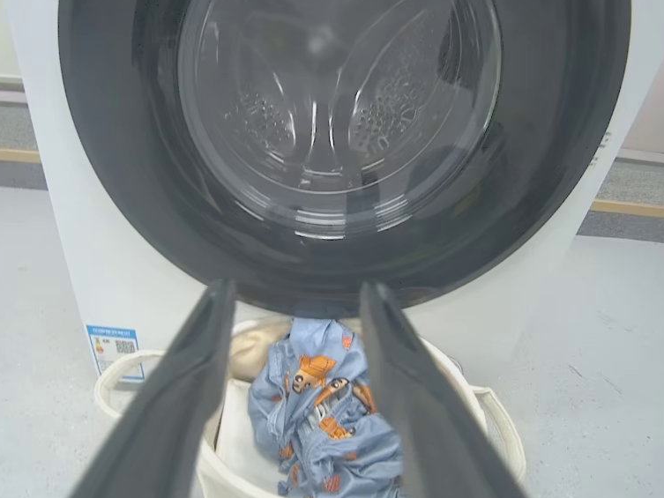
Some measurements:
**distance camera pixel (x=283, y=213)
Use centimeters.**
50.8 centimeters.

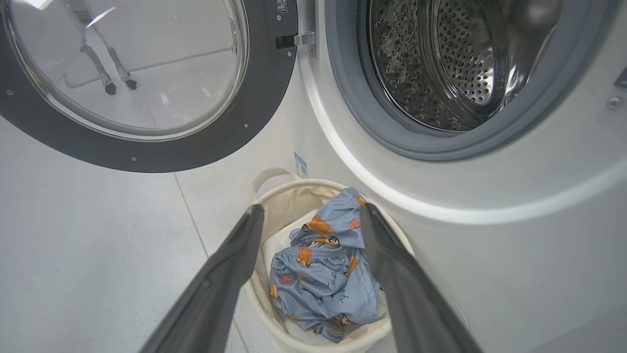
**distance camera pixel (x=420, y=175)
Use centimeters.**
36.4 centimeters.

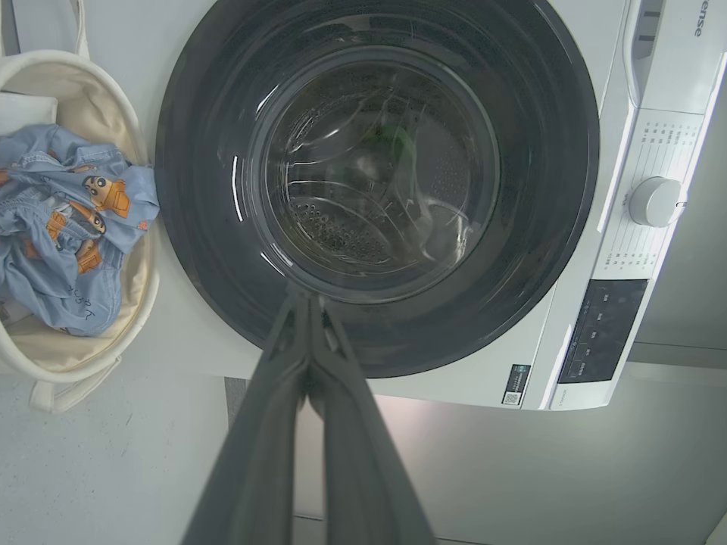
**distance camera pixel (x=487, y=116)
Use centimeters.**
43.5 centimeters.

